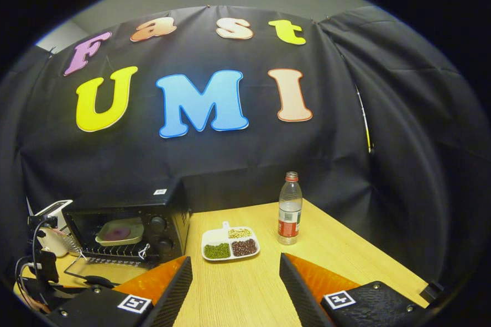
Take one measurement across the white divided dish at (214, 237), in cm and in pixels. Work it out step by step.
Actual size: about 15.5 cm
Edges: (201, 243), (256, 237)
Apparent size = sqrt((256 - 201)^2 + (243 - 237)^2) = 55 px
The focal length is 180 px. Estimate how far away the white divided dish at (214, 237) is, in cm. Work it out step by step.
Distance = focal length * actual size / apparent size = 180 * 15.5 / 55 = 50.7 cm
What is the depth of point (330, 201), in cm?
75.9
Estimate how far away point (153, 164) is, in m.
0.628
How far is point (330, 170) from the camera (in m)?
0.739
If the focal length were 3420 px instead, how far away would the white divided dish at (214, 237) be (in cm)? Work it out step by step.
Distance = focal length * actual size / apparent size = 3420 * 15.5 / 55 = 963.8 cm
